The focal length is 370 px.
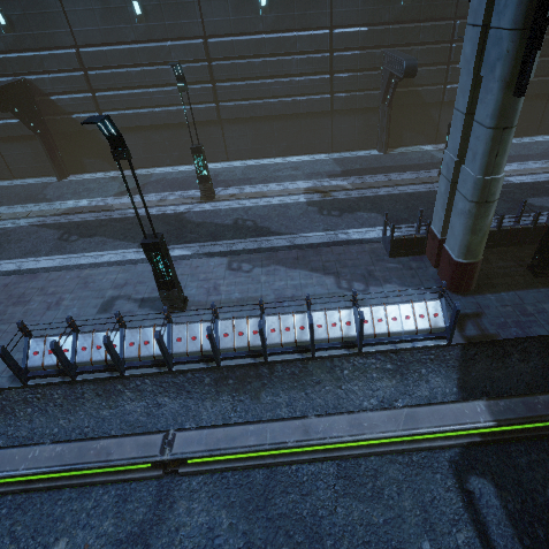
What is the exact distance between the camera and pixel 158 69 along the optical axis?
724 inches

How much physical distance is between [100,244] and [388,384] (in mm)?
11975

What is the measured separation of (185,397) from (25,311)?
20.8ft

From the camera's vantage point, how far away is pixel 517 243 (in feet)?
39.5

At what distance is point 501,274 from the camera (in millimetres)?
11029

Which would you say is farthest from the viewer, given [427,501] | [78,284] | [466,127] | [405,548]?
[78,284]

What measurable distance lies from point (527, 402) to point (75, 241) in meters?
16.2

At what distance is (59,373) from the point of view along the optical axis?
9677 mm

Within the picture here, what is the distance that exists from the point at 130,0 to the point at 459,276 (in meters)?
18.2

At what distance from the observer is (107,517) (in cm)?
800

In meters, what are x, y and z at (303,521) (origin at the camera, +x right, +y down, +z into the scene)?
(0.60, 4.98, 7.41)

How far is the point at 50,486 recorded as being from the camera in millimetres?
8513

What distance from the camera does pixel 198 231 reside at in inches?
594

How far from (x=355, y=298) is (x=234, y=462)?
473 centimetres

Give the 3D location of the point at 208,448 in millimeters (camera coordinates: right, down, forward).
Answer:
(-1390, 3774, 8141)

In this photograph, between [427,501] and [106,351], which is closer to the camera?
[427,501]

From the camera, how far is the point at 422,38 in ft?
57.1

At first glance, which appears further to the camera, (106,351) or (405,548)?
(106,351)

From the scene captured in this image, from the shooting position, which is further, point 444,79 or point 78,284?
point 444,79

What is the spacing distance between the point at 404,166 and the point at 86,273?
49.9 ft

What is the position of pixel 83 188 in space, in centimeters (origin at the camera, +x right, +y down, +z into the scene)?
(-982, -447, 1995)

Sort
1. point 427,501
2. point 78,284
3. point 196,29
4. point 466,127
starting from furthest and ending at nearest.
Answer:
1. point 196,29
2. point 78,284
3. point 466,127
4. point 427,501

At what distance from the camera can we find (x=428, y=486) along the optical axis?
7585 millimetres
